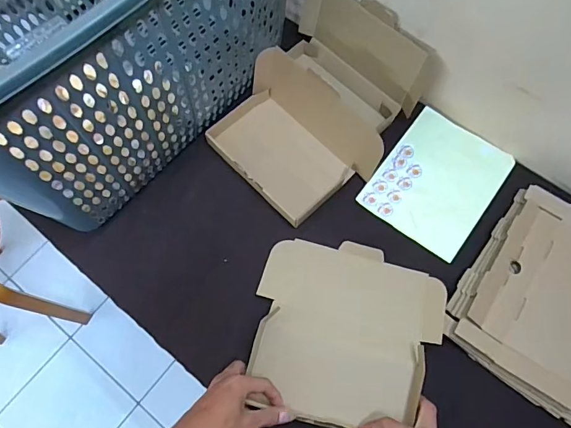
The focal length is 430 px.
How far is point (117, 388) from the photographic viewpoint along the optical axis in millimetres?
1278

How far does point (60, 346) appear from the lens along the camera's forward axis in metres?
1.322

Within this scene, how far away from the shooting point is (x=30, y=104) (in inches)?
14.72

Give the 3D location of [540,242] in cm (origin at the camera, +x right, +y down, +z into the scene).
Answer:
(35.5, 4.0, 58.9)

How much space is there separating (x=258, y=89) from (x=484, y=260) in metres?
0.433

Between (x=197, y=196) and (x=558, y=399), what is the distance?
550 millimetres

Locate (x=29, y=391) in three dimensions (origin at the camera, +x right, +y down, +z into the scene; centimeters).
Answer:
(-77.8, 54.1, 129.6)

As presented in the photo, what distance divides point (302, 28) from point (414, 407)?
23.75 inches

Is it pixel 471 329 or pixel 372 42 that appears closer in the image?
pixel 471 329

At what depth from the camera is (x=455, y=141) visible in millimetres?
683

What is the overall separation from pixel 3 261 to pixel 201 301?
116.5 centimetres

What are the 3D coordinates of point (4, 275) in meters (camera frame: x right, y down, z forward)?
(-0.931, 0.204, 1.422)

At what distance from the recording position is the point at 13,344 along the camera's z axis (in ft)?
4.414

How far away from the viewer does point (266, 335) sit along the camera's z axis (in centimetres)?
56.0

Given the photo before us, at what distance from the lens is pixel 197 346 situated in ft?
1.871

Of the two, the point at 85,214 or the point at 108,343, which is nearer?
the point at 85,214

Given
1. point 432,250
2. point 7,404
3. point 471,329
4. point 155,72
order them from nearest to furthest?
point 155,72 → point 471,329 → point 432,250 → point 7,404

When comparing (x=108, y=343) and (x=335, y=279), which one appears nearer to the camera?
(x=335, y=279)

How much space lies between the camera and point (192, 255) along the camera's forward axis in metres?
0.624

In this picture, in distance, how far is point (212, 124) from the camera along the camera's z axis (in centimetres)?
68.0

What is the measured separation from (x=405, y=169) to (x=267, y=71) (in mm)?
264

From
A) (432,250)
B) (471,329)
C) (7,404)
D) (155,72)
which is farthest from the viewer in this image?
(7,404)

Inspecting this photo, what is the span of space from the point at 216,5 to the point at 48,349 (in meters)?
1.259
